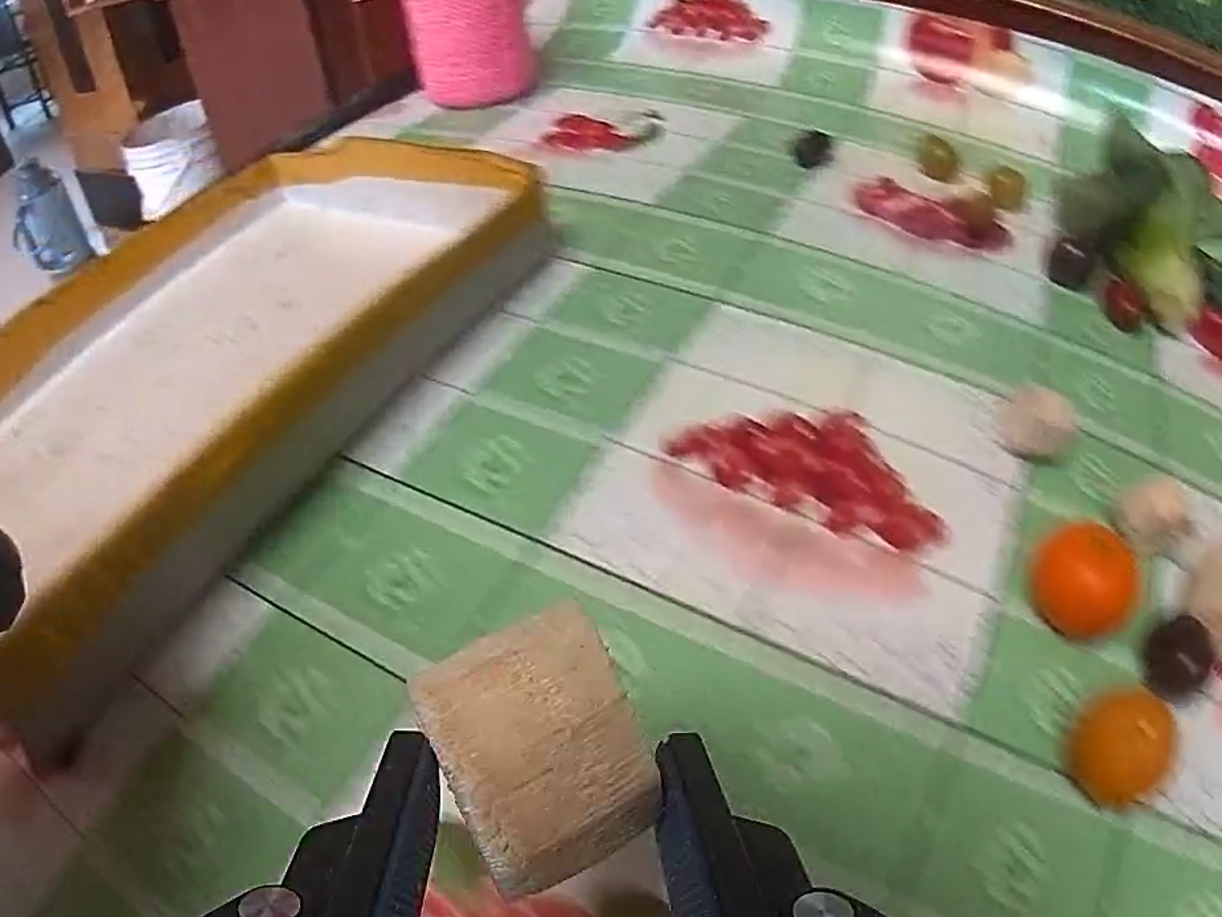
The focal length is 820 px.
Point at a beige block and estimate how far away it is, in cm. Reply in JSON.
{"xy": [530, 727], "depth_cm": 10.5}
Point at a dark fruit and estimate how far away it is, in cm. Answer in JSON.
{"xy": [1177, 655], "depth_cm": 17.7}
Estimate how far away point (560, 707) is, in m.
0.106
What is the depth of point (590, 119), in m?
0.444
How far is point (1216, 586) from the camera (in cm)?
18.2
